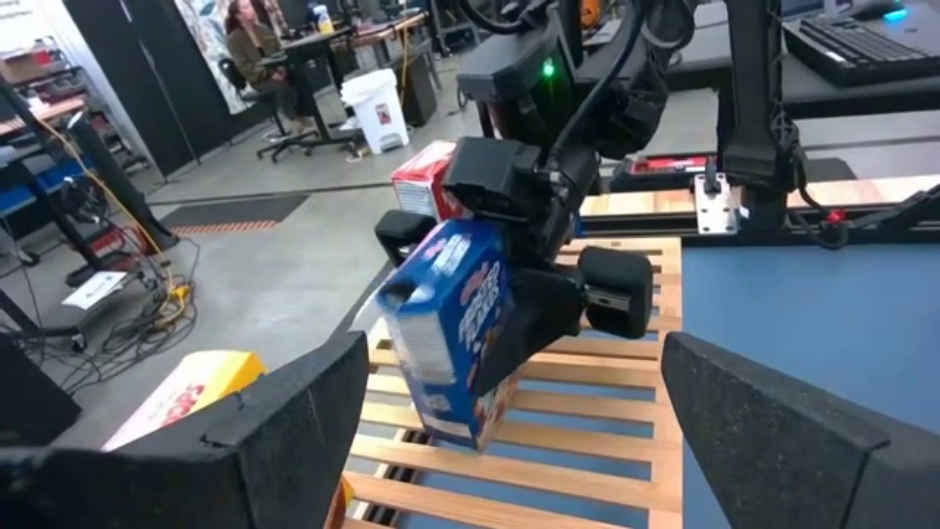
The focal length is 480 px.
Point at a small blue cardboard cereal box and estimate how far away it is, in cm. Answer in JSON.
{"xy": [445, 296], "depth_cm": 23.3}
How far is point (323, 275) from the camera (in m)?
2.556
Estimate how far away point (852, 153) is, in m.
2.293
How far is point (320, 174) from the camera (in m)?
3.875
